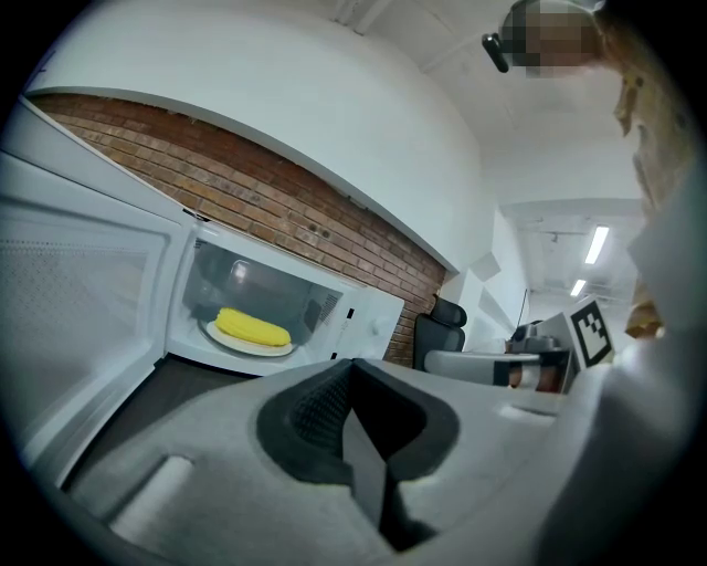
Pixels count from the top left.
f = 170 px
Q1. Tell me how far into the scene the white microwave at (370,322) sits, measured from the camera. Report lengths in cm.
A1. ~34.0 cm

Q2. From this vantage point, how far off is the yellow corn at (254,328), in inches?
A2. ~11.8 in

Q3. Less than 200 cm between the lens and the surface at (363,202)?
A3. Yes

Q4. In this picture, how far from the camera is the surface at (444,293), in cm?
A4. ~127.7 cm

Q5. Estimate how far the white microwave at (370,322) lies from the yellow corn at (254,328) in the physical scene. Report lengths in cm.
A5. ~23.7 cm

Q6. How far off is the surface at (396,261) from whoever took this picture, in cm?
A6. ~103.5 cm

